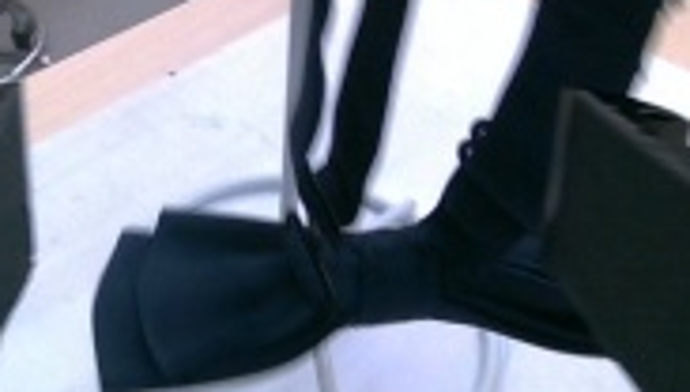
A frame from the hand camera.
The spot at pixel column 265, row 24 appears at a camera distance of forty-six centimetres.
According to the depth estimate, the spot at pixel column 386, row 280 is twenty centimetres from the camera.
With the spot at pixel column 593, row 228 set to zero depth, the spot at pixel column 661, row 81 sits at thirty-one centimetres.
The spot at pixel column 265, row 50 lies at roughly forty-one centimetres from the camera.
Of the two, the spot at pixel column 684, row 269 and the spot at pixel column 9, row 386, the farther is the spot at pixel column 9, row 386.
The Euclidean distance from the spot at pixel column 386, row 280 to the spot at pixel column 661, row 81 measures twenty-eight centimetres.
